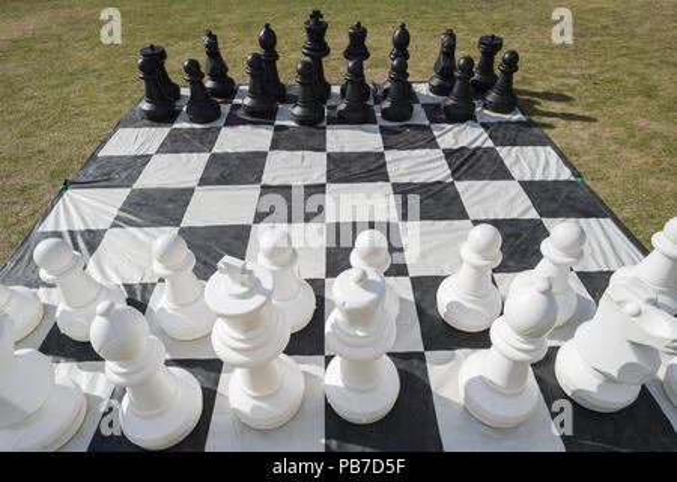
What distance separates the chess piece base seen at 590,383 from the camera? 140 cm
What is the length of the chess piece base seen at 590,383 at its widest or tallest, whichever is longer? 25 cm
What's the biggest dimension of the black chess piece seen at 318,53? 55 cm
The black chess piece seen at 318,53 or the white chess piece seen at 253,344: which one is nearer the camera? the white chess piece
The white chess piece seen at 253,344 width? 20 cm
